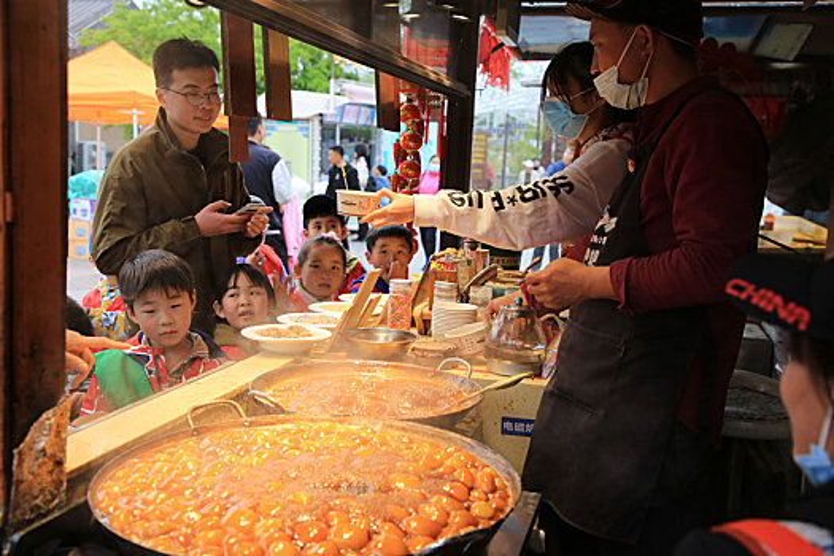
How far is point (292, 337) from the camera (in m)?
2.764
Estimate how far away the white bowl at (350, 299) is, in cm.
387.5
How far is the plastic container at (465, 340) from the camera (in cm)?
301.5
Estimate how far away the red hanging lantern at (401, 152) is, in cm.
478.5
